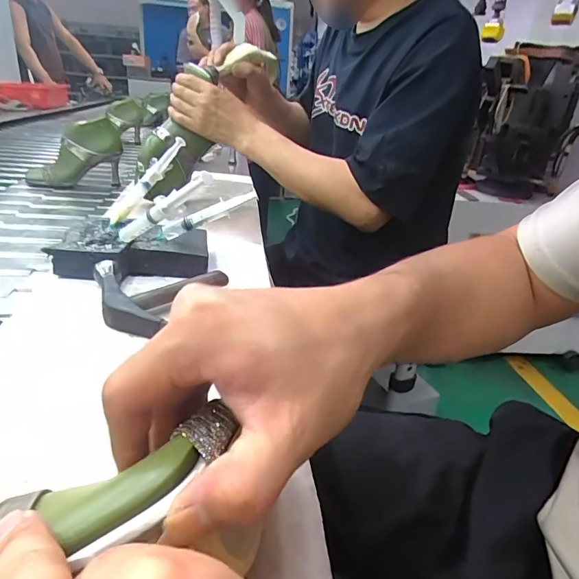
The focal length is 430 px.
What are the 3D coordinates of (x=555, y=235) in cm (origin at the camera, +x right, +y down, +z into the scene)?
(20.2, -4.1, 32.9)

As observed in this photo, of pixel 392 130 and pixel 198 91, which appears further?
pixel 198 91

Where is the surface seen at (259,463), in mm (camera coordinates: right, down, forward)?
(-11, 63, 156)

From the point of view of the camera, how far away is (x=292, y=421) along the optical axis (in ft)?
0.556

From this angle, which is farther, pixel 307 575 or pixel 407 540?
pixel 407 540

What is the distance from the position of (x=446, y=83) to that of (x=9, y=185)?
976mm

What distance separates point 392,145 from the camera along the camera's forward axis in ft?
2.111

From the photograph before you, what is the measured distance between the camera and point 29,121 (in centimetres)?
203.3

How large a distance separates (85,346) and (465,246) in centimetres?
35.3

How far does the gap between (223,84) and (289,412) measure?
0.741 meters

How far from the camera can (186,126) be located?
729 millimetres

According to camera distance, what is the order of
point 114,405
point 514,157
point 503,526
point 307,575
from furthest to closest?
point 514,157 > point 503,526 > point 307,575 > point 114,405

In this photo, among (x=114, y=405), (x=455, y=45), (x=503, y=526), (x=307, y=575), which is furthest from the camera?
(x=455, y=45)

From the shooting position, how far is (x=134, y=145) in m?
1.717

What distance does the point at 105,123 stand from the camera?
1023 mm

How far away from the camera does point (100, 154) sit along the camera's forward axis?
1.031 meters

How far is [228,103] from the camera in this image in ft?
2.263

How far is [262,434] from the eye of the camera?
0.542ft

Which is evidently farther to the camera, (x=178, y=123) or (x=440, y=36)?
(x=178, y=123)

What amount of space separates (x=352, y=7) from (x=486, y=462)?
75.2 cm

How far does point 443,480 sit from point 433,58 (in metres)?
0.554

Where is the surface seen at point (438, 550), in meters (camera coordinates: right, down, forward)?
(0.127, 0.223, 0.371)

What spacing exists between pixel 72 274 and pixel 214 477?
40.2cm
